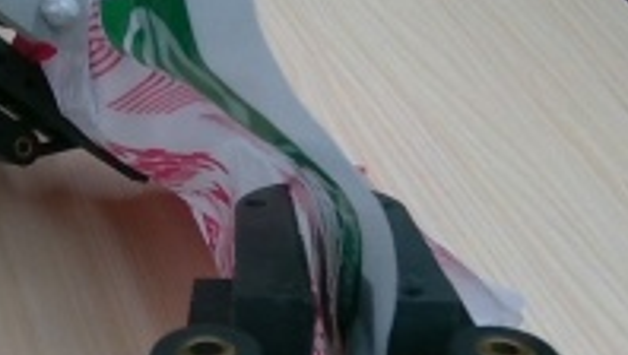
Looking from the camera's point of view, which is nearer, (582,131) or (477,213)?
(477,213)

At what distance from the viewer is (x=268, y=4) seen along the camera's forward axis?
0.376 metres

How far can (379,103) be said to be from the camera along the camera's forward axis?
1.176ft

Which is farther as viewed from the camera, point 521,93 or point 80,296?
point 521,93

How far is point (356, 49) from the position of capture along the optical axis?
0.382m

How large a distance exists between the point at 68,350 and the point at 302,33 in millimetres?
217

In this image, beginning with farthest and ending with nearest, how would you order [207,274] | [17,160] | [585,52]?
[585,52] > [207,274] > [17,160]

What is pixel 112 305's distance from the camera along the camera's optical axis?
0.762ft

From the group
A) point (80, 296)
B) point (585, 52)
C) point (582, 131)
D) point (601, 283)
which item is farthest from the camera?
point (585, 52)

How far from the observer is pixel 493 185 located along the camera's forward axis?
35.1cm

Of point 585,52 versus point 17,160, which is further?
point 585,52

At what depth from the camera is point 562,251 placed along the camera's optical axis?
340 mm

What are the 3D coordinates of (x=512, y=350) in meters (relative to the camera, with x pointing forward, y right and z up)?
(0.072, 0.020, -0.018)

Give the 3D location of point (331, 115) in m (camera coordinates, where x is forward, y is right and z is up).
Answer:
(0.338, 0.008, 0.030)

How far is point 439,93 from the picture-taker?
1.259 ft

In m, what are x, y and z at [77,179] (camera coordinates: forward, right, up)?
(0.259, -0.091, -0.001)

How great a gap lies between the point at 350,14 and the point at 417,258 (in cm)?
33.0

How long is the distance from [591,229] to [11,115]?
11.49 inches

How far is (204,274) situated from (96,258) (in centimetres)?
4.0

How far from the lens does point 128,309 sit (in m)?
0.234

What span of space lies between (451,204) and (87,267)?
0.173 m

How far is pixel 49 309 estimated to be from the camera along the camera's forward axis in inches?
8.76

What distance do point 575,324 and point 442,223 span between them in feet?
0.237
